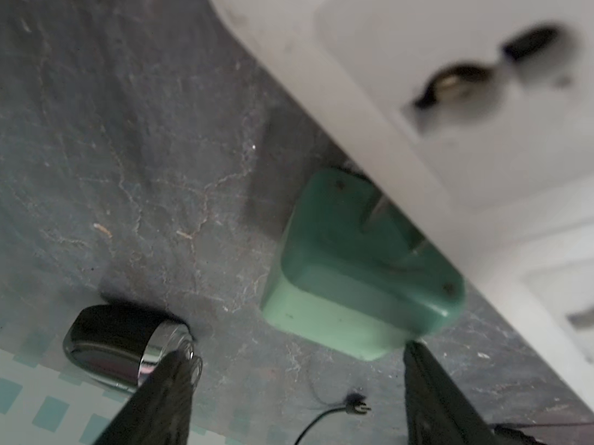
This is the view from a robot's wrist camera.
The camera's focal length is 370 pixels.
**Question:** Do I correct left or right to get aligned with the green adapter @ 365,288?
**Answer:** right

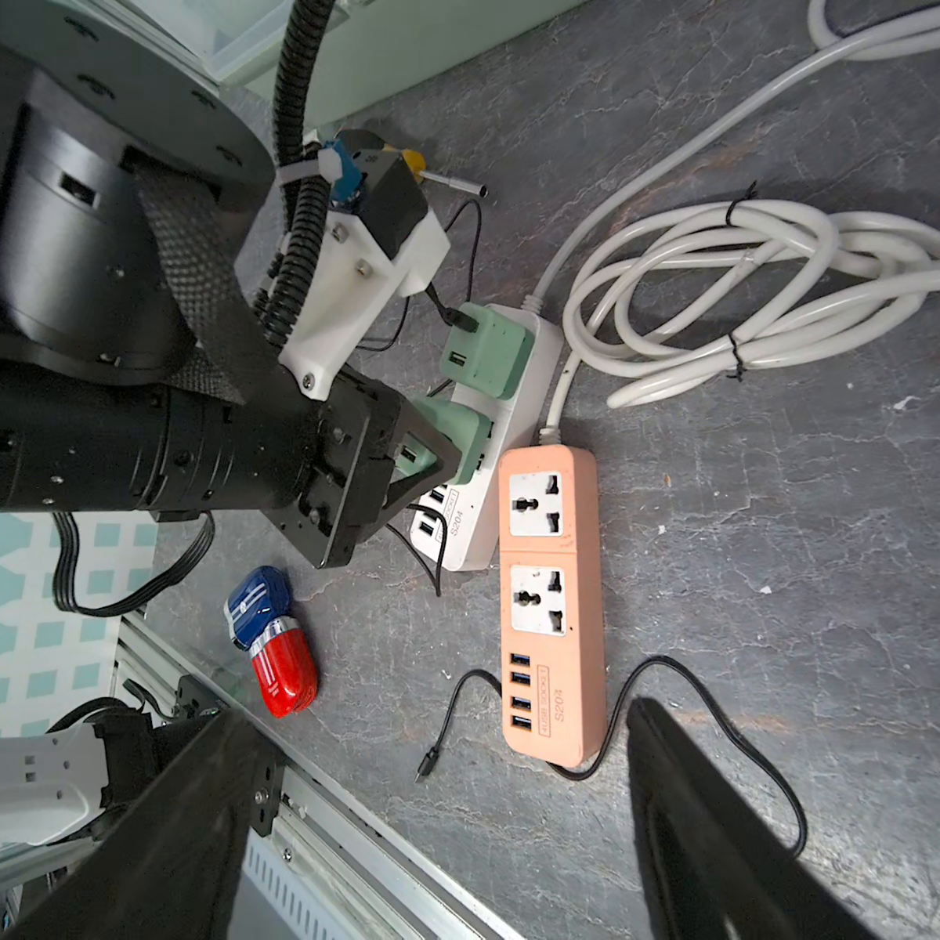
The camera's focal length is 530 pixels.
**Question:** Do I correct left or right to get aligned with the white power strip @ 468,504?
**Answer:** right

